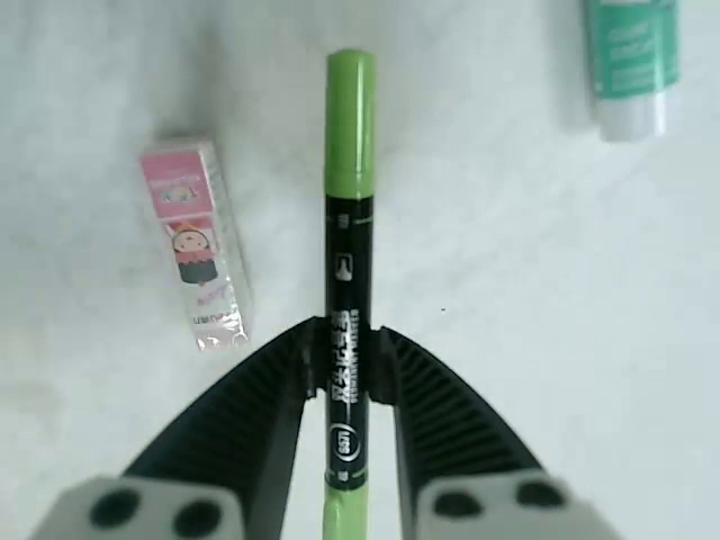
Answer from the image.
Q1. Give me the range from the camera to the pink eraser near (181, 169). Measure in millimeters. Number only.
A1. 133

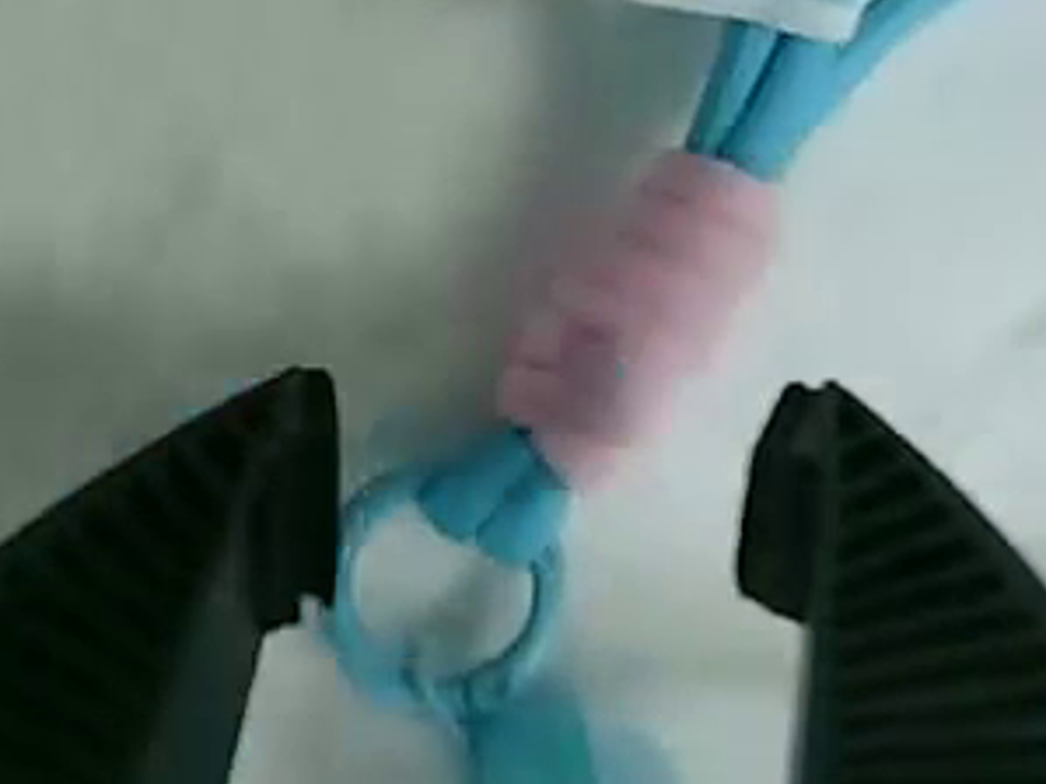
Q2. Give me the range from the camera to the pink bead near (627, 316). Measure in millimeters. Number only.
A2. 159

